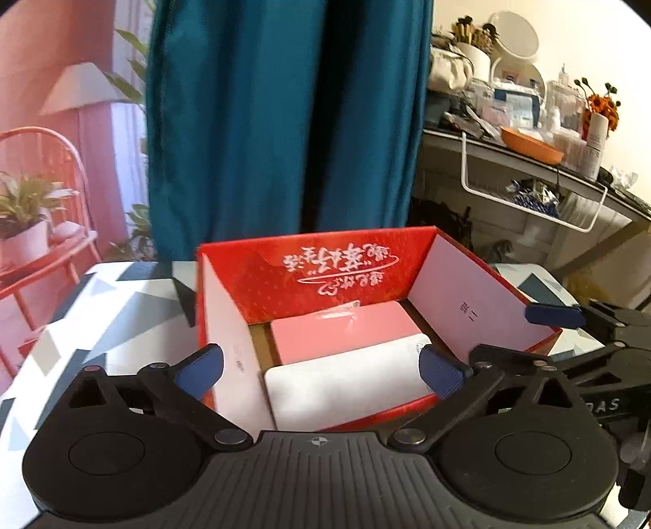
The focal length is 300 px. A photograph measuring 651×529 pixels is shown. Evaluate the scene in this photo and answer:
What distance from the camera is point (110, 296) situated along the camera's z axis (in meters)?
0.40

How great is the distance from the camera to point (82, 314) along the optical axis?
35.3 cm

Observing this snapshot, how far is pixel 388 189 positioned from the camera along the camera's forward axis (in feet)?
1.71

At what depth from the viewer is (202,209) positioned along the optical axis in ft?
1.47

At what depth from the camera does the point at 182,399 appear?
74mm

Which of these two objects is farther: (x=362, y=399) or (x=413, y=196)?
(x=413, y=196)

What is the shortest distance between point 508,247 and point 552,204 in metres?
0.54

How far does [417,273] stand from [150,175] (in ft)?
1.34

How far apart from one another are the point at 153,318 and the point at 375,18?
523 millimetres

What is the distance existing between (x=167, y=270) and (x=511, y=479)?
524mm

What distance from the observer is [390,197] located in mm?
534

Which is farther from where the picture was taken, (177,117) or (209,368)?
(177,117)

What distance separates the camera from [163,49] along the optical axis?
25.9 centimetres

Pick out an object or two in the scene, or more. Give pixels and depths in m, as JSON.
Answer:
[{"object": "red box", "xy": [350, 272], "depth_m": 0.366}]

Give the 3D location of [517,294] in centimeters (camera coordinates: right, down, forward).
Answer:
(20.3, 1.9, 26.5)

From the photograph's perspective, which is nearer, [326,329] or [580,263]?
[326,329]

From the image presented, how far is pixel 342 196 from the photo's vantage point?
48.1cm

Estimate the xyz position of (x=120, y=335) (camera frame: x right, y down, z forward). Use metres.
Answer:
(-0.263, 0.079, 0.334)
